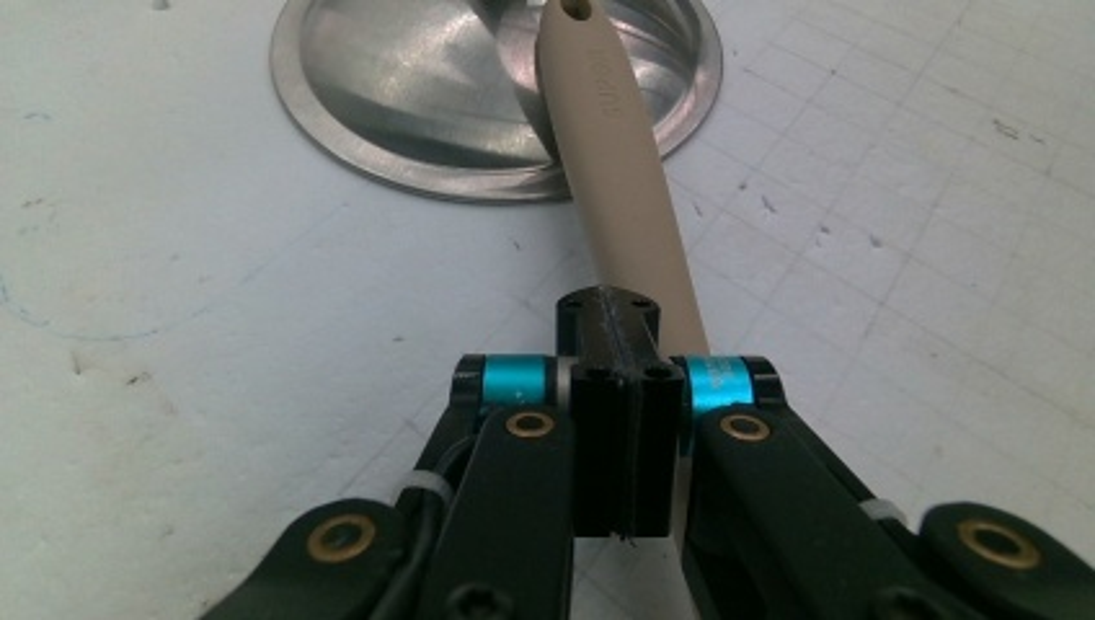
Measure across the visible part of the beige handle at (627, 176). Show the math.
Actual span: about 1.8 cm
Edges: (572, 191), (659, 168)
Span in pixels = sqrt((659 - 572)^2 + (191 - 168)^2) = 90 px
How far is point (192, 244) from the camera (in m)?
0.141
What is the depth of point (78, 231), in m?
0.141
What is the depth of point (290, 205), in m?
0.149
